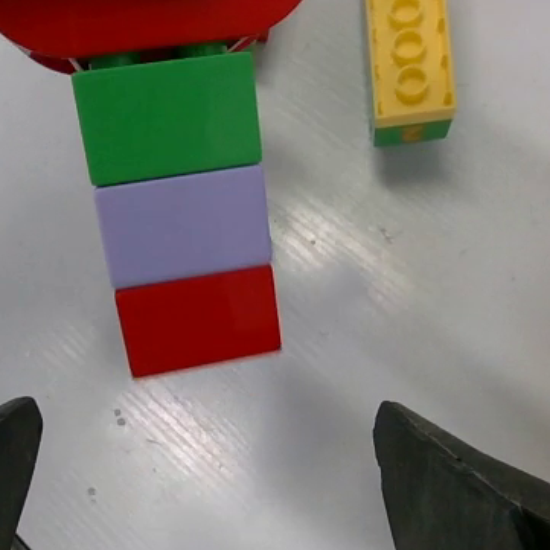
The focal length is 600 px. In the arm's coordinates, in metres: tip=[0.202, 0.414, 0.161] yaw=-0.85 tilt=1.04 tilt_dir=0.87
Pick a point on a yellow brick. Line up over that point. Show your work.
Yellow brick: at (409, 55)
Where the gripper would land: (290, 421)
Error right in the image ≈ 0.059 m
Error up in the image ≈ 0.147 m
Image right, in the arm's axes = (cos(yaw), sin(yaw)) = (cos(-0.85), sin(-0.85)) = (0.660, -0.751)
Image up, in the arm's axes = (-sin(yaw), cos(yaw)) = (0.751, 0.660)
Move = error right · image right + error up · image up = 0.059 · (0.660, -0.751) + 0.147 · (0.751, 0.660) = (0.149, 0.053) m
New position = tip + move = (0.202, 0.414) + (0.149, 0.053) = (0.351, 0.467) m
Length of the move = √(0.149² + 0.053²) = 0.158 m
Lined up to begin with (within 0.02 m)? 0.158 ≥ 0.02, so no
